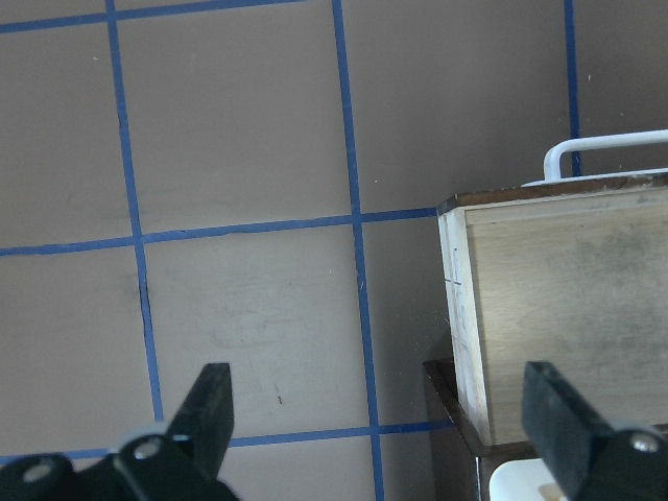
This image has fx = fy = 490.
- Who's closer to the camera, pixel column 26, row 227 or pixel column 452, row 415?
= pixel column 452, row 415
- What distance is there between pixel column 503, row 282 and pixel column 165, row 17 (cm)? Digits only.
= 43.2
- Depth of pixel column 112, row 194 from the viewer (cm)? Digits only.
= 52.4
- Depth reading at pixel column 165, row 17 (cm)? Digits only.
= 51.1
- What depth would a depth sensor at the camera report for pixel column 503, row 282 (cm)? Digits only.
= 40.8
- What margin of depth does pixel column 391, row 126 have over pixel column 635, row 299 (cm)? Digits only.
= 11.1
- How far is pixel column 452, row 415 to pixel column 391, row 126 (cm)? Digits only.
= 29.5
